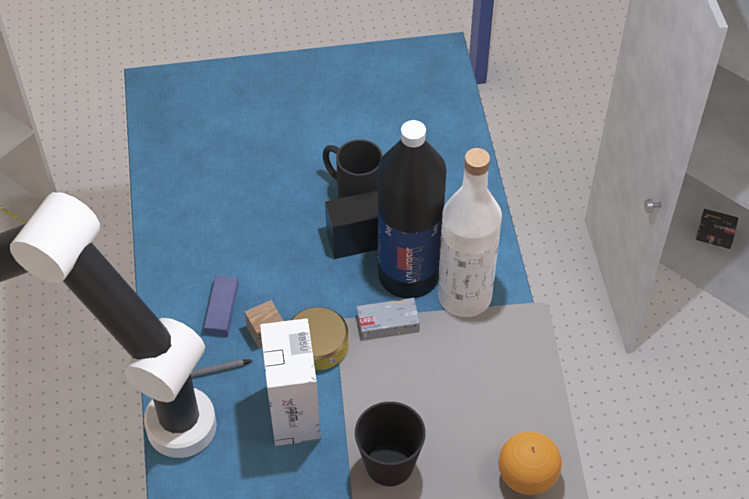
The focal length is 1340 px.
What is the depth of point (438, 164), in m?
1.701
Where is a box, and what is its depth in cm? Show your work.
Location: (388, 318)
Edges: (359, 322), (417, 314)
Size in the image = sqrt((417 - 359)^2 + (322 - 314)^2) = 59 px
Actual size: about 8.1 cm
Distance from the camera = focal length * actual size / size in the image = 1340 * 8.1 / 59 = 184.0 cm
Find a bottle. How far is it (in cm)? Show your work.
Location: (470, 242)
Edges: (441, 230), (498, 234)
Size in the image = sqrt((498 - 441)^2 + (234 - 230)^2) = 57 px
Actual size: about 7.3 cm
Distance from the camera = focal length * actual size / size in the image = 1340 * 7.3 / 57 = 171.6 cm
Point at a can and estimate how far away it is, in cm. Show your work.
Location: (325, 335)
Edges: (311, 307), (338, 362)
Size in the image = sqrt((338 - 311)^2 + (362 - 307)^2) = 61 px
Actual size: about 8.6 cm
Distance from the camera = focal length * actual size / size in the image = 1340 * 8.6 / 61 = 188.9 cm
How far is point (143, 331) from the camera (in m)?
1.569
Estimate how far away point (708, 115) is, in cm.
279.5
